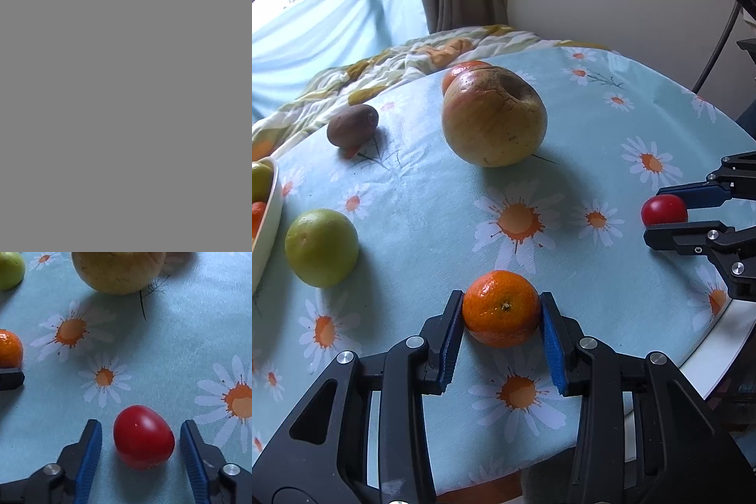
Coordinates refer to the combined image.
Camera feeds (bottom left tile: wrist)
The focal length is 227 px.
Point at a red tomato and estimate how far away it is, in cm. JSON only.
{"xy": [142, 436], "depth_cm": 10.2}
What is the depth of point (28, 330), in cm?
17.8
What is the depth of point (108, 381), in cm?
14.6
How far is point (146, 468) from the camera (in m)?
0.104
